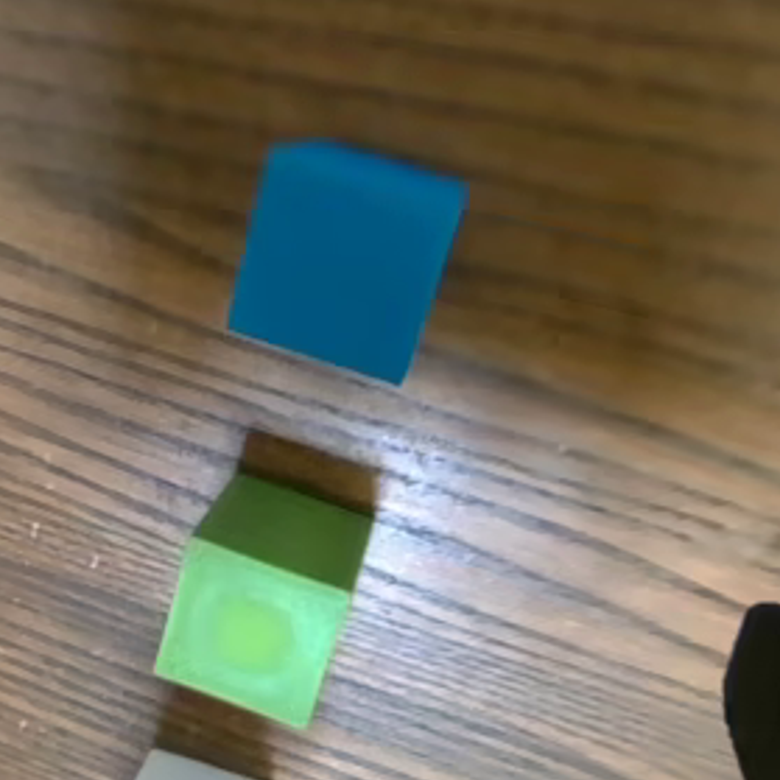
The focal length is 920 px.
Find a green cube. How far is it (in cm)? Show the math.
Pixel: (275, 554)
Endpoints: (227, 700), (296, 494)
Size in the image = √((296 − 227)² + (700 − 494)²) = 217 px
Physical size ≈ 3.5 cm
Depth = focal length × physical size / size in the image = 920 × 3.5 / 217 = 14.8 cm
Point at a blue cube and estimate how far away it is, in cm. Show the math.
Pixel: (356, 213)
Endpoints: (310, 357), (374, 157)
Size in the image = √((374 − 310)² + (357 − 157)²) = 210 px
Physical size ≈ 2.8 cm
Depth = focal length × physical size / size in the image = 920 × 2.8 / 210 = 12.3 cm
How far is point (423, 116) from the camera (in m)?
0.14
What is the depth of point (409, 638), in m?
0.16
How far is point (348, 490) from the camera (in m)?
0.16
